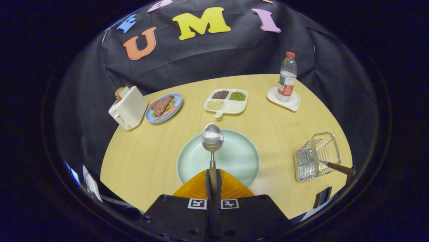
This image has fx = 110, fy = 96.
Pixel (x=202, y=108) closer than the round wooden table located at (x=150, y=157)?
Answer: no
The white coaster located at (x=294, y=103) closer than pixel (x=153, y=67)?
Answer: yes
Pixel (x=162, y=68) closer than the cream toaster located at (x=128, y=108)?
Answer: no
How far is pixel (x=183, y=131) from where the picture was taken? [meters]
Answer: 0.346 m or so.
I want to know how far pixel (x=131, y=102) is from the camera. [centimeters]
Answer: Its depth is about 37.2 cm.
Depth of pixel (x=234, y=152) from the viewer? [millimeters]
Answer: Approximately 255 mm.
